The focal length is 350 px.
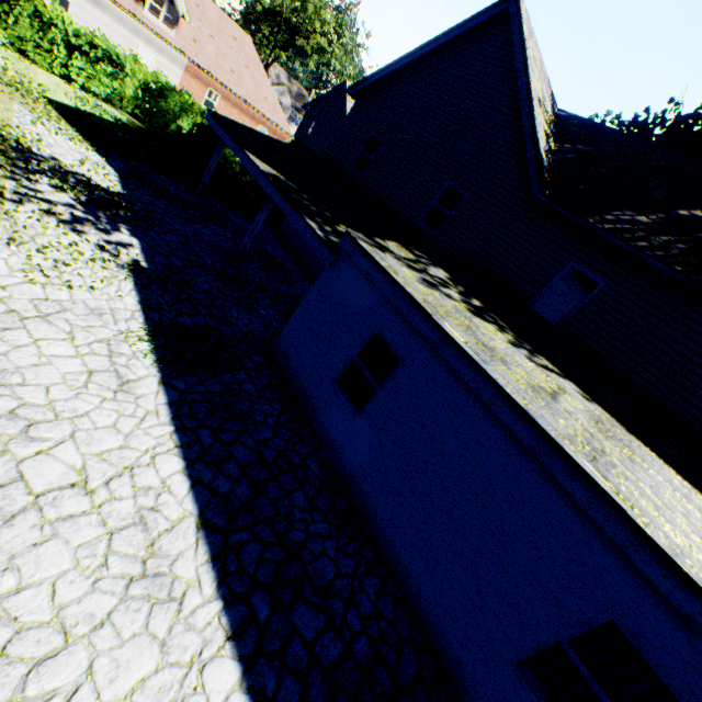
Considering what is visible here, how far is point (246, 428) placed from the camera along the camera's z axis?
627 centimetres

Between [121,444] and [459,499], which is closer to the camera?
[121,444]

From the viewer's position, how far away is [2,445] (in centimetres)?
387

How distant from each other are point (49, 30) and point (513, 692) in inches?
949

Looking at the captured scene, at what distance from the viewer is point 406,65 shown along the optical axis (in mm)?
13391

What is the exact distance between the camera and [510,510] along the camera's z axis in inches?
188

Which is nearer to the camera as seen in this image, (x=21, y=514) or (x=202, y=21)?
(x=21, y=514)

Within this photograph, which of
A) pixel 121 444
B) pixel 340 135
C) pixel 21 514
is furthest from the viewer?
pixel 340 135

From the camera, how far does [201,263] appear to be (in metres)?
10.0

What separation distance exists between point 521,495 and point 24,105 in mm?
16800

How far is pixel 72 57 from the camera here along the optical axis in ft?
48.9

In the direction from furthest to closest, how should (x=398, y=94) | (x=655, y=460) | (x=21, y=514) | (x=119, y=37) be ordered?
1. (x=119, y=37)
2. (x=398, y=94)
3. (x=655, y=460)
4. (x=21, y=514)

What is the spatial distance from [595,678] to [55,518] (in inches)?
253

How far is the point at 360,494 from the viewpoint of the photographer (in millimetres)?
6422

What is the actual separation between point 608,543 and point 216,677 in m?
4.47

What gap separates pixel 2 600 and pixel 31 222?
699 centimetres

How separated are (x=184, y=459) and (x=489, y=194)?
1093 centimetres

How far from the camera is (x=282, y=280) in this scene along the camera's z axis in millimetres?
13016

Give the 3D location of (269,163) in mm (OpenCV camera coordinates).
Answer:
(-2537, -5807, 10898)

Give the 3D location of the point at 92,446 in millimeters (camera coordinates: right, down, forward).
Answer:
(-3263, 1212, 4434)

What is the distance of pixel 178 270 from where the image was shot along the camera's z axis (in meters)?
8.99

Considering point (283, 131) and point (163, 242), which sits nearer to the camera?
point (163, 242)

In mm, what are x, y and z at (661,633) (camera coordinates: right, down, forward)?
(3267, 2967, 3688)
